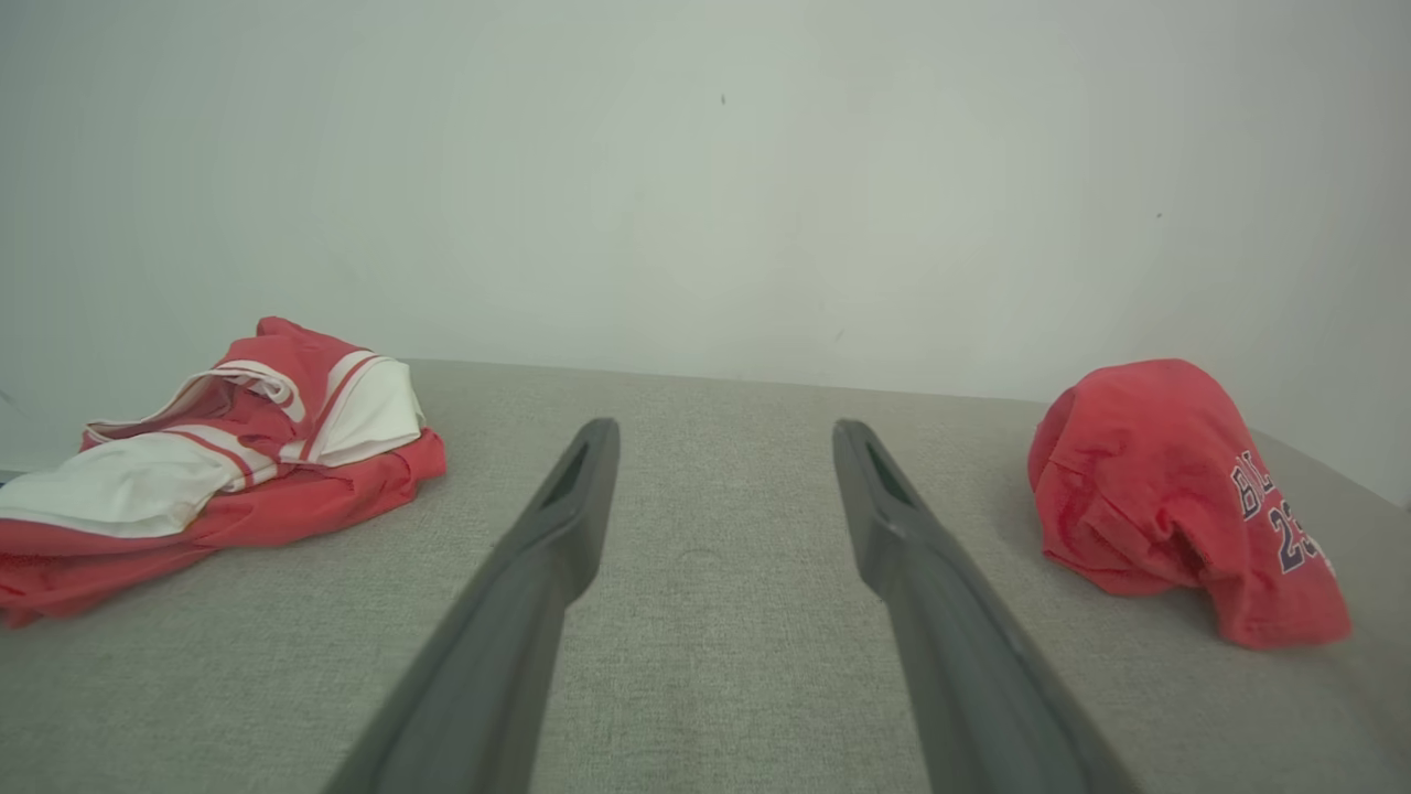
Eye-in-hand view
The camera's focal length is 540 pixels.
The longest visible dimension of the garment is 16.0 cm.
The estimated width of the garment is 11.0 cm.
